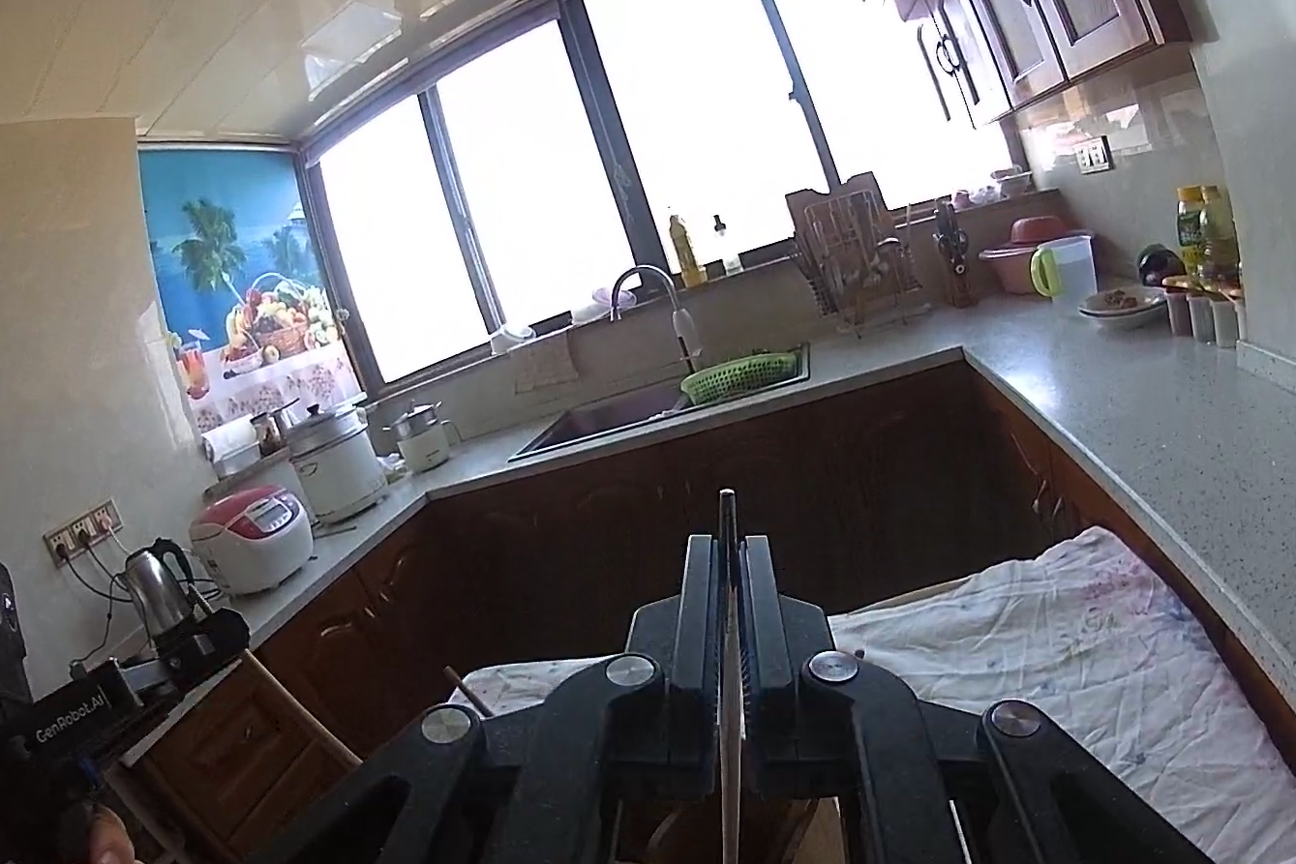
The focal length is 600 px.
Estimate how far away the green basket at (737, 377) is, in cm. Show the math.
True size ≈ 29.5 cm
Edge pixels: (683, 393), (799, 360)
Apparent size = sqrt((799 - 683)^2 + (393 - 360)^2) = 121 px
Distance = focal length * true size / apparent size = 600 * 29.5 / 121 = 146.3 cm
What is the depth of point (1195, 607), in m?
0.372
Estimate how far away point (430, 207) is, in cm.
202.5
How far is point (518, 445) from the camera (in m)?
1.639
